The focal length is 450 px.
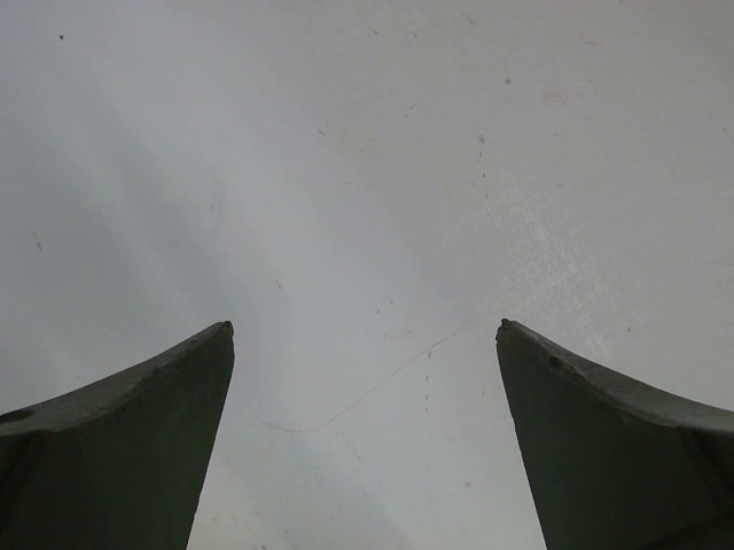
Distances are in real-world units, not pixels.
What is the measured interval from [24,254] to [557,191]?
39.8 cm

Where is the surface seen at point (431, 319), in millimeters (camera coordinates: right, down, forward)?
(47, 31, 346)

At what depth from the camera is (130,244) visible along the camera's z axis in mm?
325

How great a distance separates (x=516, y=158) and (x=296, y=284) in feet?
0.628

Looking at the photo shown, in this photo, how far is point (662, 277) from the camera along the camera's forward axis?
35.5cm

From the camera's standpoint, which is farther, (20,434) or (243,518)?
(243,518)

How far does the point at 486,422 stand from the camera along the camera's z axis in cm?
35.7

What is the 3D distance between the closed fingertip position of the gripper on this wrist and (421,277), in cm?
19.8

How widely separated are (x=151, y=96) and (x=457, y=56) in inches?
8.73

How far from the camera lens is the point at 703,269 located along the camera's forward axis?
14.02 inches

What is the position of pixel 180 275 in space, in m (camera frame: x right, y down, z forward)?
(-0.141, -0.002, 0.330)

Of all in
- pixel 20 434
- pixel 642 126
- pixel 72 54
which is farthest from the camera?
pixel 642 126

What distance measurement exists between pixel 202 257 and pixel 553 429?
28.5 centimetres

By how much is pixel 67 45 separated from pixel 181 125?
3.64 inches

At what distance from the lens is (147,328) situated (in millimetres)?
332

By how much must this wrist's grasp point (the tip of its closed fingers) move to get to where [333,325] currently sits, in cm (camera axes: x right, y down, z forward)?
(-2.7, 1.8, 19.2)

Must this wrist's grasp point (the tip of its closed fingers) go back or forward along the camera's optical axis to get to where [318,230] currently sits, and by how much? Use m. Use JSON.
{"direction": "forward", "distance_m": 0.184}

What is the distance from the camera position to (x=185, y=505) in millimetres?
110

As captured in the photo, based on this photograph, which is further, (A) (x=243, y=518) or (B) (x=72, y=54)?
(A) (x=243, y=518)

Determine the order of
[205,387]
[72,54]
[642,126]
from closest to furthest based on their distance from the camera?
[205,387]
[72,54]
[642,126]

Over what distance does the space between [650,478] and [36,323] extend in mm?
388

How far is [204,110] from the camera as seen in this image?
31.9cm

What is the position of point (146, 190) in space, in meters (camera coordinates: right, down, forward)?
(-0.163, -0.064, 0.322)

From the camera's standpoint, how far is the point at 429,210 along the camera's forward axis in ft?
1.106

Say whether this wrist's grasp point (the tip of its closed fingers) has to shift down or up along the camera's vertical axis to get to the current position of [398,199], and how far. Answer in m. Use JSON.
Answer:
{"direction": "up", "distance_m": 0.076}

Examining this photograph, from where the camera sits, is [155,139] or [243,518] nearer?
[155,139]

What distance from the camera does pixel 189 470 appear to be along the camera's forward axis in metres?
0.113
